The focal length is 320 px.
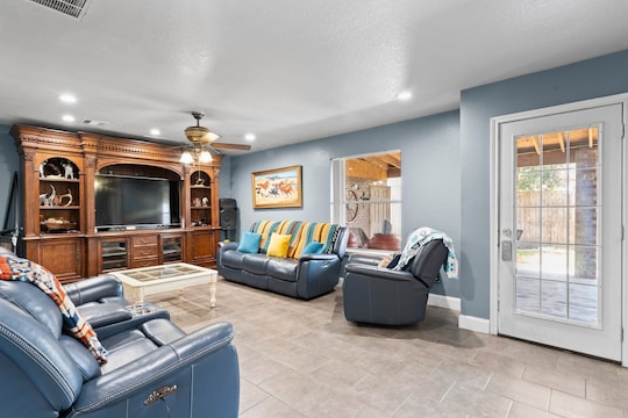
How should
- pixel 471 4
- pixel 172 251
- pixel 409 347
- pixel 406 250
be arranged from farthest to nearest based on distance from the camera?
pixel 172 251, pixel 406 250, pixel 409 347, pixel 471 4

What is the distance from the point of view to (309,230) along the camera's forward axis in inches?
206

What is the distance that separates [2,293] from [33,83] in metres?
2.76

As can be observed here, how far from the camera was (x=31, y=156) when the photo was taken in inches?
171

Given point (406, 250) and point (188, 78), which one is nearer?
point (188, 78)

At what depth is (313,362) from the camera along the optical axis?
2626mm

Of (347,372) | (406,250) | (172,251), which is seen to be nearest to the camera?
(347,372)

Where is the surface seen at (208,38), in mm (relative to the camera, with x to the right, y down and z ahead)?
(-765, -1231, 2254)

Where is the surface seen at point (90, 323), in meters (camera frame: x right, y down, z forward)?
(-1.41, 0.72, 1.95)

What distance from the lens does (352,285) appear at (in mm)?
3404

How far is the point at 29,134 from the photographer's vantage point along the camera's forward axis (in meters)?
4.28

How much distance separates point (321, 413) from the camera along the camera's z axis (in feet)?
6.52

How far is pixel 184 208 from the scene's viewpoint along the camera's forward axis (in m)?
6.05

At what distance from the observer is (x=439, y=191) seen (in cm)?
429

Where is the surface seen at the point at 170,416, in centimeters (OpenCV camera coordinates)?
(-61, 88, 134)

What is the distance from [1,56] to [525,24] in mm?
3915

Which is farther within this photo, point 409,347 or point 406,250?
point 406,250

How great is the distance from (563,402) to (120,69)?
13.7 ft

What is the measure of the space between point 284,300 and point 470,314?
227 cm

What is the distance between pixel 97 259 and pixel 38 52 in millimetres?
3446

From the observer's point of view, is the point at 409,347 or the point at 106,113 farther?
the point at 106,113

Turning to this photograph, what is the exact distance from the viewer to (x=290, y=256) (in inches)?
207

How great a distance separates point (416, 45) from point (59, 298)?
9.20ft
